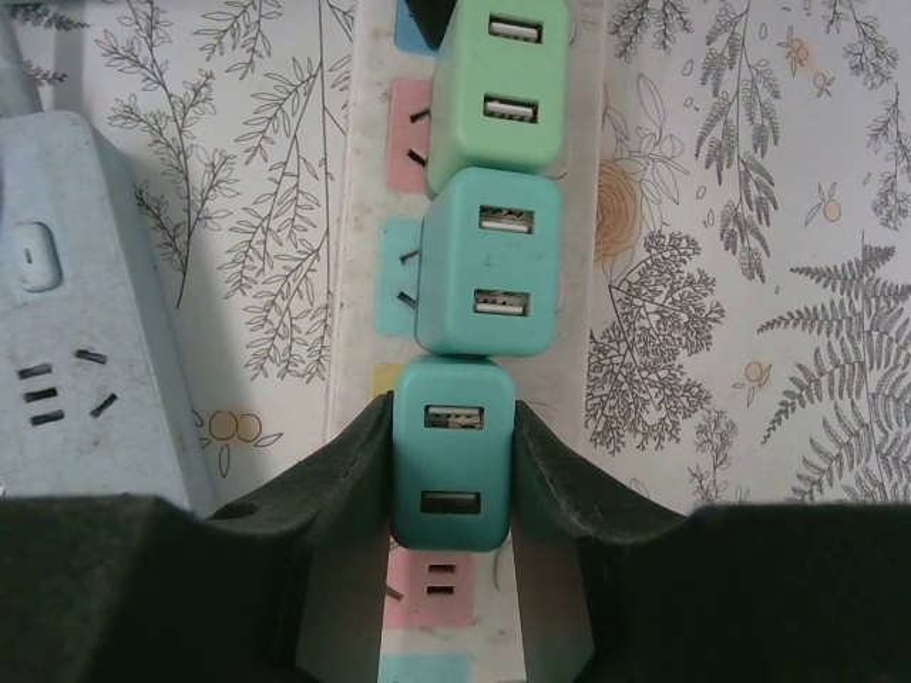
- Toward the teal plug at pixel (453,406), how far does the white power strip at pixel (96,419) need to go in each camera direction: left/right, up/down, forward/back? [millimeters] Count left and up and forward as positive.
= [-97, +7, -30]
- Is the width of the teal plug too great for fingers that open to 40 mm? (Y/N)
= N
